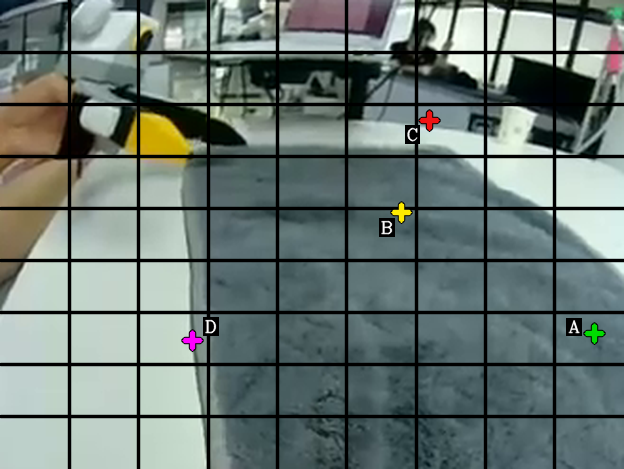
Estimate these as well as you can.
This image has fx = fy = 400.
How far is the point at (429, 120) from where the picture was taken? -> 93.2 inches
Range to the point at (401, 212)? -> 12.7 inches
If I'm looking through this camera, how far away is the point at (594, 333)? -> 7.8 inches
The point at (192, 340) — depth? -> 7.3 inches
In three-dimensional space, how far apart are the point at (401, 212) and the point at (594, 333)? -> 7.0 inches
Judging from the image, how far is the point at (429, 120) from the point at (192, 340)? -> 96.1 inches
